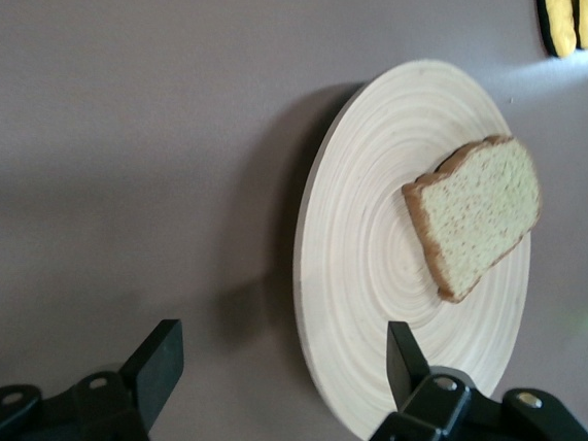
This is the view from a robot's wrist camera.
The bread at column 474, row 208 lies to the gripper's right.
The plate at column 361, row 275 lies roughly 5.7 inches from the fingertips.
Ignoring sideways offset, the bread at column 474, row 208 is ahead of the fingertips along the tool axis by 7.6 inches.
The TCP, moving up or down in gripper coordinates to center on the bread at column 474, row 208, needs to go 1.4 inches up.
